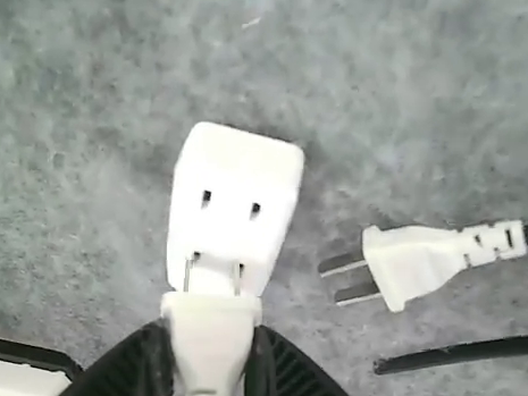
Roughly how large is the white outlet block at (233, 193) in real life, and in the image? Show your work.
Actual size ≈ 4.3 cm
Endpoints: (212, 292), (247, 131)
Size in the image = √((247 − 212)² + (292 − 131)²) = 165 px
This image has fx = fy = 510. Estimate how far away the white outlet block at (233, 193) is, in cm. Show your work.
Distance from the camera = focal length × actual size / size in the image = 510 × 4.3 / 165 = 13.3 cm
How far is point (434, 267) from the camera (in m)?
0.14
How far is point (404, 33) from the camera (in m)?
0.12
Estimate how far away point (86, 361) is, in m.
0.21
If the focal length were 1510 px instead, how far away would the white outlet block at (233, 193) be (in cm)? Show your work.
Distance from the camera = focal length × actual size / size in the image = 1510 × 4.3 / 165 = 39.4 cm
